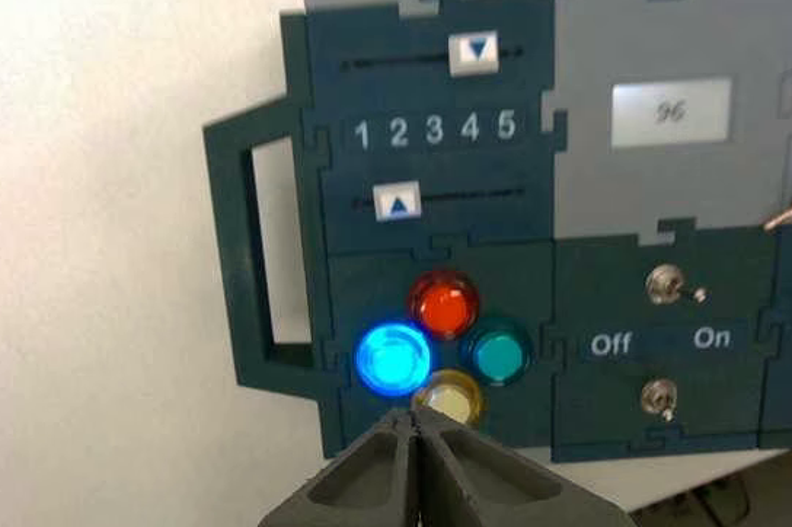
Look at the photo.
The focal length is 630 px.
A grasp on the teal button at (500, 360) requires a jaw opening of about 2.2 cm.
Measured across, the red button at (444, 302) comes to 3.1 cm.
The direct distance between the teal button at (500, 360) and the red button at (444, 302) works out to 3.7 cm.
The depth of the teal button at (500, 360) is 28.2 cm.
